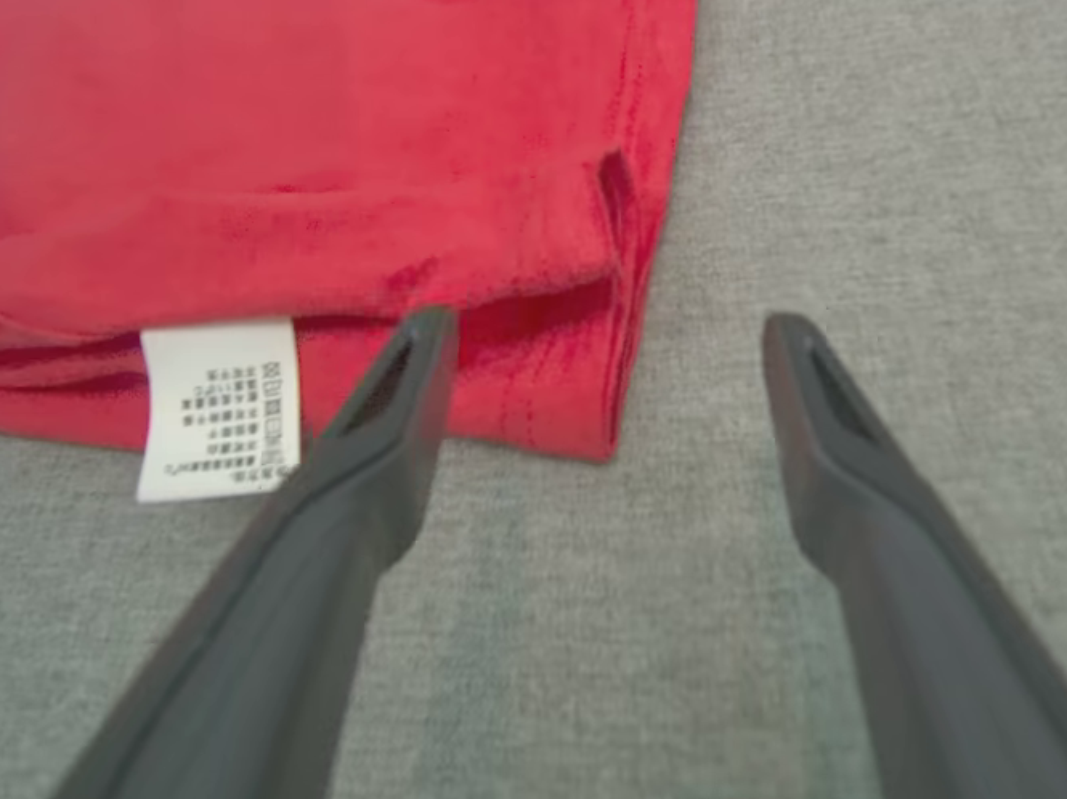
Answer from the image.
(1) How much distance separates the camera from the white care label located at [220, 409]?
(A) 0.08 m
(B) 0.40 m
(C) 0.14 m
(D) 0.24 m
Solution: C
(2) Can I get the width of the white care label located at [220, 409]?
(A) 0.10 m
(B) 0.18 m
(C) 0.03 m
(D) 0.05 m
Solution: C
